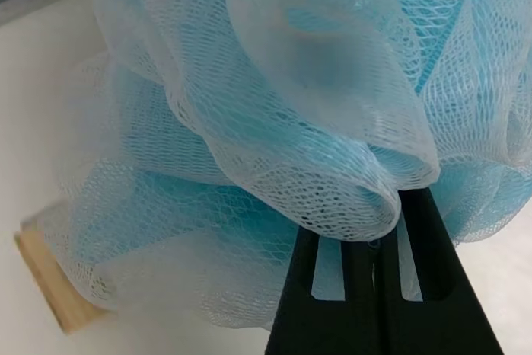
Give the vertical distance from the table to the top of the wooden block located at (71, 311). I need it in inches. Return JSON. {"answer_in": 0.6}
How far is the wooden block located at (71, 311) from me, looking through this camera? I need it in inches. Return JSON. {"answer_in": 10.4}
